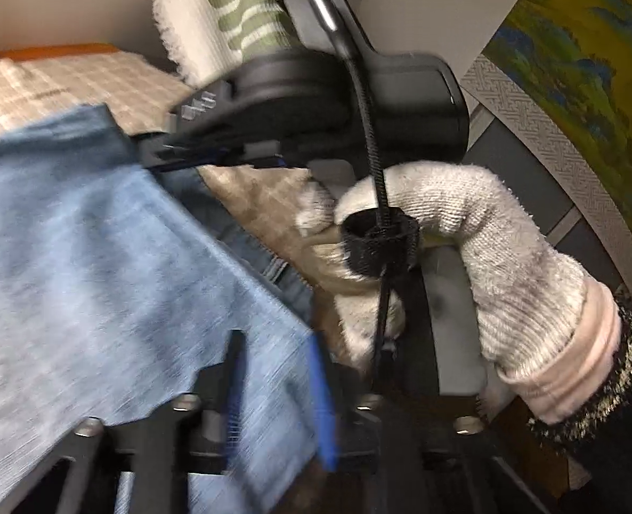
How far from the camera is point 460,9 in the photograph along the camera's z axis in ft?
2.951

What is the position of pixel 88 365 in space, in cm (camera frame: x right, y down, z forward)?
(-10.2, 5.0, 11.7)

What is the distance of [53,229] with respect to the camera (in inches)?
5.55

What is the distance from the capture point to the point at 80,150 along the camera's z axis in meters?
0.168

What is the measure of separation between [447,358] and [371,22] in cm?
131.6

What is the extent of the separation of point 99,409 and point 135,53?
0.653 meters

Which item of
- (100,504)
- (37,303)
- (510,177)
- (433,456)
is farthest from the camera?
(510,177)

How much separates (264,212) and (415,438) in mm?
293

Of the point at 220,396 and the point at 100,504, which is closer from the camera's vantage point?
the point at 100,504

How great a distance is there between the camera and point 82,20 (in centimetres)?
35.1

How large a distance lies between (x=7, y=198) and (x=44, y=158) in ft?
0.125

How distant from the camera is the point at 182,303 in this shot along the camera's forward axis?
166mm

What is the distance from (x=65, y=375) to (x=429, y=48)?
54.35 inches

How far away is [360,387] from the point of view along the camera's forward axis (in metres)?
0.090

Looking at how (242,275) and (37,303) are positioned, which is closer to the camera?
(37,303)

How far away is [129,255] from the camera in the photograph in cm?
16.4

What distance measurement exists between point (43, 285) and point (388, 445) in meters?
0.165

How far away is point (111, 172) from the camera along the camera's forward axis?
0.186 metres

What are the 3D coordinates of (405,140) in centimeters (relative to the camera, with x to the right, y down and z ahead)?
(3.7, -4.7, 12.4)

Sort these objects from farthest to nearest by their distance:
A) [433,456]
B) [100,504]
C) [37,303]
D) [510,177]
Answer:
[510,177] → [37,303] → [433,456] → [100,504]

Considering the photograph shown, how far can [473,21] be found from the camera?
0.909 metres

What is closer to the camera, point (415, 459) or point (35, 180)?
point (415, 459)

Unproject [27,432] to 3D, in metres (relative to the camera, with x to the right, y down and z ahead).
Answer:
(-0.116, 0.074, 0.082)
